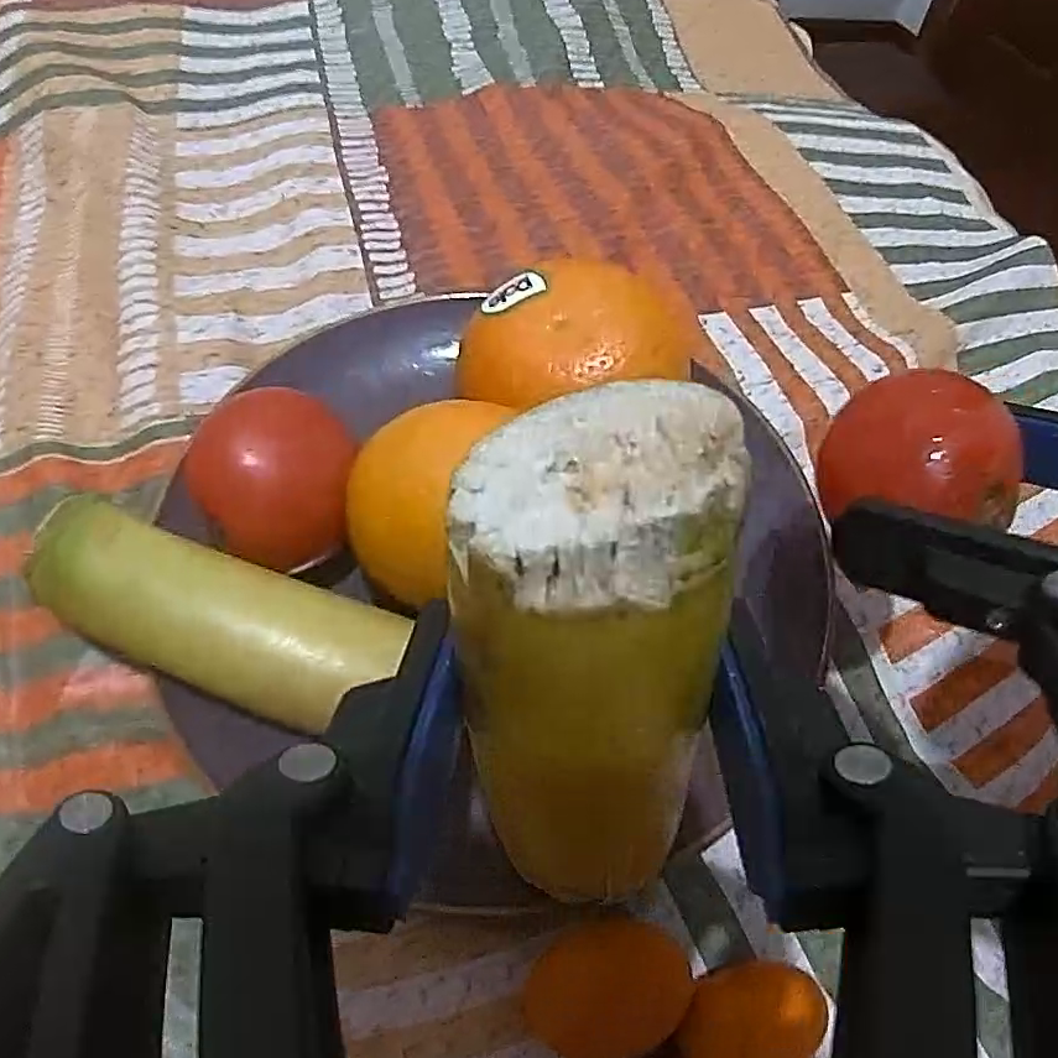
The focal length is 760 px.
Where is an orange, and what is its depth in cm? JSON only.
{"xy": [399, 484], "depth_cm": 16.2}
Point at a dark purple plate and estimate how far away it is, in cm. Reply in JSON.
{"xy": [385, 361], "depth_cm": 23.9}
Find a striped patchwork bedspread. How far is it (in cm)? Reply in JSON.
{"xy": [206, 115], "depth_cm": 31.2}
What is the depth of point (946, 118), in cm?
177.2
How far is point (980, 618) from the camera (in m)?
0.12
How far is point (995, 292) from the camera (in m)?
0.32
